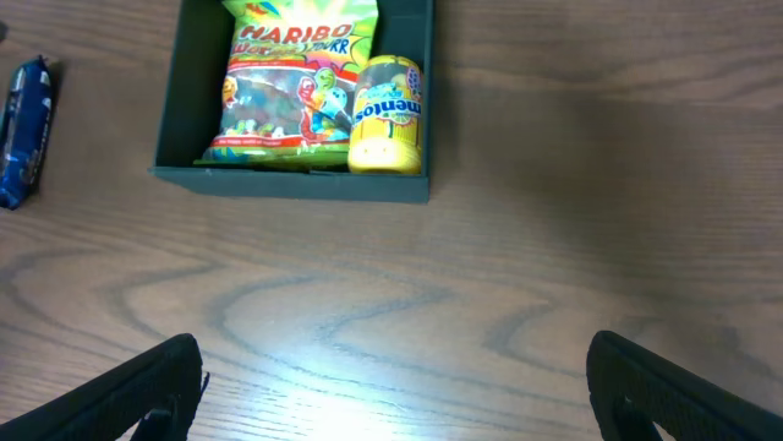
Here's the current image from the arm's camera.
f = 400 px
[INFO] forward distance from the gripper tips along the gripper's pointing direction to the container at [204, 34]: 11.8 inches
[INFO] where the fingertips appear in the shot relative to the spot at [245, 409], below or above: above
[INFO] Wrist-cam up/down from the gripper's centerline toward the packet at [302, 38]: up
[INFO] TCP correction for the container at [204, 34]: left by 6.3 inches / up by 2.9 inches
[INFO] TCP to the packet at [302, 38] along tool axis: 12.5 inches
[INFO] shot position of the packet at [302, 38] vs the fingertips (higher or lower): higher
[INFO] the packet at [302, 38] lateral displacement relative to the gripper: left by 3.1 inches
